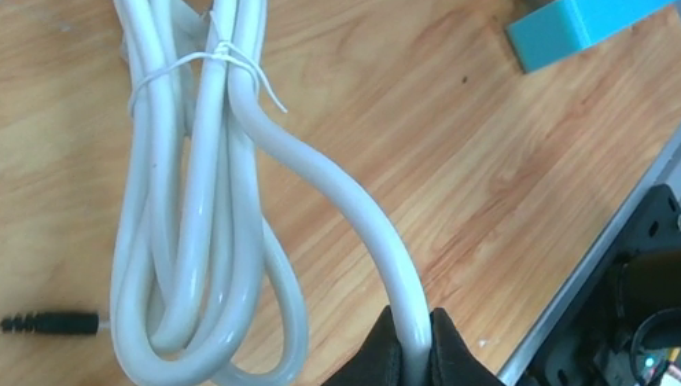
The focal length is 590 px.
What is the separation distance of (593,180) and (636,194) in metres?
0.054

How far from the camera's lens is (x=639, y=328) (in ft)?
1.070

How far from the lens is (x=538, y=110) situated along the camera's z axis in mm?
361

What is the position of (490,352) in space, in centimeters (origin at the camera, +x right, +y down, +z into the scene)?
(7.9, 8.4, 29.9)

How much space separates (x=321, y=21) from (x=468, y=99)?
9.4cm

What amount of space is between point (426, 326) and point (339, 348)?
0.486 feet

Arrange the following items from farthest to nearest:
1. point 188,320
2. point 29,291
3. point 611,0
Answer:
point 611,0 > point 29,291 > point 188,320

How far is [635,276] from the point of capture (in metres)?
0.336

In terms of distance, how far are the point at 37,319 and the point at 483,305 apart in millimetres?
202

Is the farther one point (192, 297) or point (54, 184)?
point (54, 184)

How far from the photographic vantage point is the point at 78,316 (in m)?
0.206

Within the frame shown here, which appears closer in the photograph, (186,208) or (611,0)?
(186,208)

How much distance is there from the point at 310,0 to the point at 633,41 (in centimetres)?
28.1

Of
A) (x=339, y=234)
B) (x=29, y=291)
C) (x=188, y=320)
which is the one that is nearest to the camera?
(x=188, y=320)

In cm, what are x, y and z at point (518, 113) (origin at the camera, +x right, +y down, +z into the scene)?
(10.7, -4.8, 35.0)

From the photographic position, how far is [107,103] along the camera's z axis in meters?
0.231

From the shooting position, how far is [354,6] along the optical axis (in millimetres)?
302

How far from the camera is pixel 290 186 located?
261 millimetres

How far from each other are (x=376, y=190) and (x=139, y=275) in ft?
0.494

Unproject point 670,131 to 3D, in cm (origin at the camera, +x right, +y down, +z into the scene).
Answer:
(26.2, -5.0, 44.5)

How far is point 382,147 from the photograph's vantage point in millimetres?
292

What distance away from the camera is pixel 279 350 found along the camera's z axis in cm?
24.1

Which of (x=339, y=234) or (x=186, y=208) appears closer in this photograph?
(x=186, y=208)
